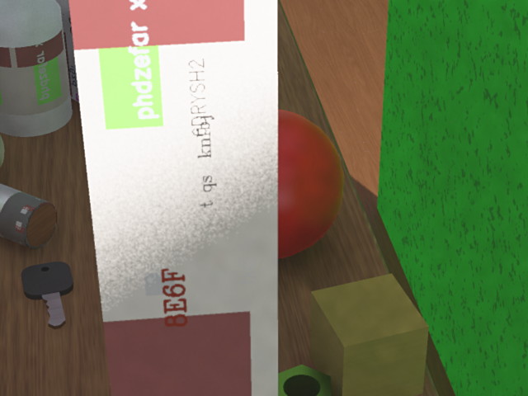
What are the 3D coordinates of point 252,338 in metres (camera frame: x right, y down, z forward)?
(-0.004, 0.042, 0.366)

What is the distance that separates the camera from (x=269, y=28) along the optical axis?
0.308 metres

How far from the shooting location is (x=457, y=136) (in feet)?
4.509

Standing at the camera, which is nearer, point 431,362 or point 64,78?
point 64,78

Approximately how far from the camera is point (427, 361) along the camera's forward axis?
1.538 meters

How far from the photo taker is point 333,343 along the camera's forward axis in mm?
533

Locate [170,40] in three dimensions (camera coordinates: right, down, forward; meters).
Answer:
(-0.023, -0.040, 0.307)

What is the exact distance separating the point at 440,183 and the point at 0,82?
32.77 inches

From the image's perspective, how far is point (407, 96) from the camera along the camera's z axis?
1.574m

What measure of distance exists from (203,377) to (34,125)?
1.287 feet

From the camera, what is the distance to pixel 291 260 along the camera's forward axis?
63.4 centimetres

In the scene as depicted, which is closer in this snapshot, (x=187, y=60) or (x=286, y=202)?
(x=187, y=60)

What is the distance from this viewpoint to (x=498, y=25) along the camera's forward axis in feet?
3.937

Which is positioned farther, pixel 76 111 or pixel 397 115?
pixel 397 115

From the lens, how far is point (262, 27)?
1.010 ft

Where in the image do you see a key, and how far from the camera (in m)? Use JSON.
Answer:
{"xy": [49, 288], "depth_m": 0.612}

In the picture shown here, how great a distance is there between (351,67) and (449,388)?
82.3cm
